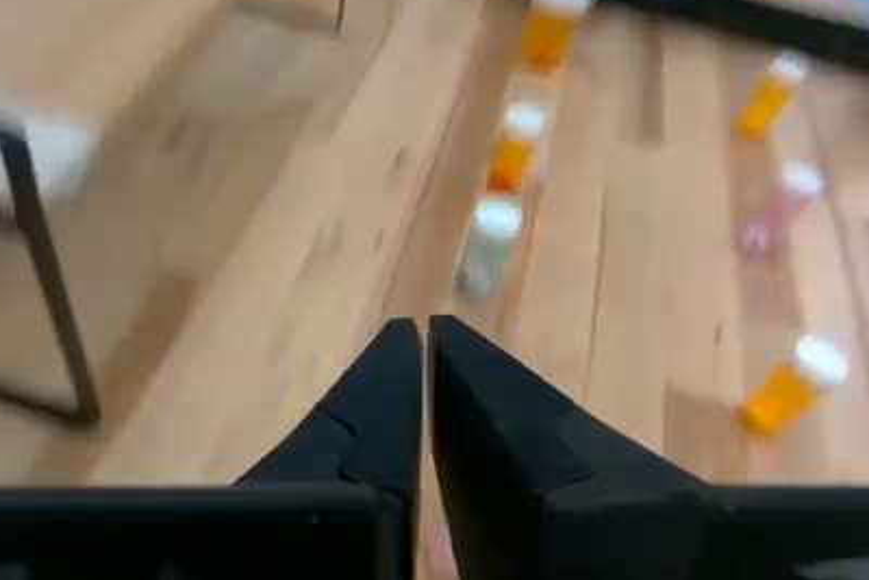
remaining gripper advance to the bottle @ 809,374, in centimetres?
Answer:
21.0 cm
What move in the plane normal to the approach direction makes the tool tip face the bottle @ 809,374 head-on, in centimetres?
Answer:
right: 21.9 cm; down: 13.6 cm
